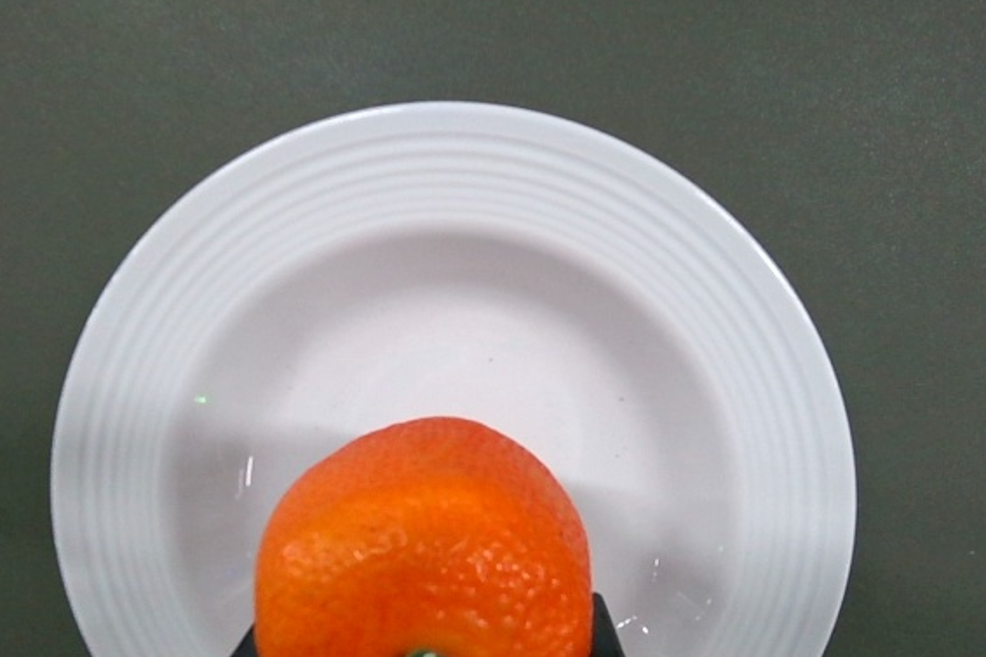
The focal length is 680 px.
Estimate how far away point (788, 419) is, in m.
0.178
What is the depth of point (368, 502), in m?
0.114
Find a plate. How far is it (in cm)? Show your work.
Location: (441, 236)
Edge pixels: (60, 406), (842, 406)
Span in the image = 842 − 60 = 782 px
True span ≈ 21.1 cm
Depth = focal length × true span / span in the image = 680 × 21.1 / 782 = 18.3 cm
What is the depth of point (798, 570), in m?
0.182
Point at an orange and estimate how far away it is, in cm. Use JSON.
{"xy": [424, 602], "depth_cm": 10.9}
